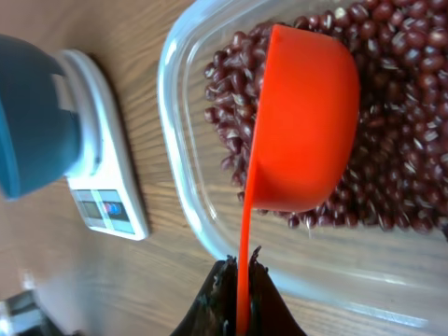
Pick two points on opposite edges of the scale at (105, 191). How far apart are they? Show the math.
True size ≈ 21.3 cm
Edge pixels: (66, 50), (117, 235)
Apparent size = √((117 − 66)² + (235 − 50)²) = 192 px
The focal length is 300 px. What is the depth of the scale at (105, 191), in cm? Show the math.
Distance from the camera = focal length × true size ÷ apparent size = 300 × 21.3 ÷ 192 = 33.3 cm
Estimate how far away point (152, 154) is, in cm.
29.7
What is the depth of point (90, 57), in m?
0.34
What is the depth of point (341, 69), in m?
0.10
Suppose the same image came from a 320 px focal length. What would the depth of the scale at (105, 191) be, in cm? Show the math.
Distance from the camera = focal length × true size ÷ apparent size = 320 × 21.3 ÷ 192 = 35.5 cm
